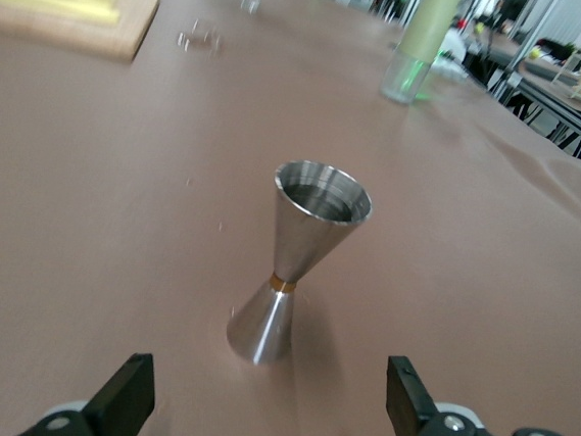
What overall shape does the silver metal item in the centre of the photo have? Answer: It has an hourglass shape, with two cones joined at their narrow ends.
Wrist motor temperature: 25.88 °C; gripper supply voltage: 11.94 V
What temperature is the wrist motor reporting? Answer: 25.88 °C
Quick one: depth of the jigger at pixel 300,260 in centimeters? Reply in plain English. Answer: Maybe 19.7 cm.
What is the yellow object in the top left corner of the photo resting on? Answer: The yellow object is resting on a wooden board.
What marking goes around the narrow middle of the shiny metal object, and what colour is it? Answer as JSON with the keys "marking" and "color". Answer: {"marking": "band", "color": "gold"}
